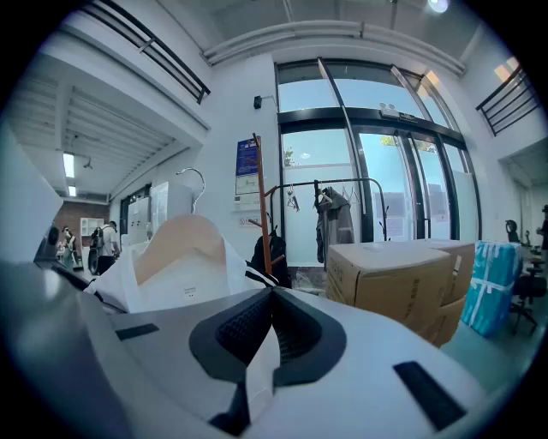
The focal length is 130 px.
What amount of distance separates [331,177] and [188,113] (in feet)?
6.603

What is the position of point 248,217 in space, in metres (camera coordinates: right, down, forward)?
(-0.267, -0.040, 1.319)

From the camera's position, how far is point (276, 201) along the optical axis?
146.3 centimetres

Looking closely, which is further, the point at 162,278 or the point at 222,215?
the point at 222,215

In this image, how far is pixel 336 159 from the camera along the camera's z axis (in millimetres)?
1484

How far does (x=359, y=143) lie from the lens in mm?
1347

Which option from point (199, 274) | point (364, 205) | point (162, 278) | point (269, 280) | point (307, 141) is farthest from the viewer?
point (307, 141)

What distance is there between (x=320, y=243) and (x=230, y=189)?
1.122 metres

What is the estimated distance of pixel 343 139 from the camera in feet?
4.824

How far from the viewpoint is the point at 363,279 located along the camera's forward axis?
0.808 feet

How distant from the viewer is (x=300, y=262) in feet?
4.902

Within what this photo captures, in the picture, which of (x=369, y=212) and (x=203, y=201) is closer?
(x=369, y=212)

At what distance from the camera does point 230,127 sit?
1.440m

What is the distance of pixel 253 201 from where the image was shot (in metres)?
1.297

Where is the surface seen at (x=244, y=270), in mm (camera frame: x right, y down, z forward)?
(-56, 92, 230)

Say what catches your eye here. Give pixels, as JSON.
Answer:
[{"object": "hanger", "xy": [175, 244]}]

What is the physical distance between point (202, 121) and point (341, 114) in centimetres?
189.7

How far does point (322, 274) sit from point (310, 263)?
0.334 metres
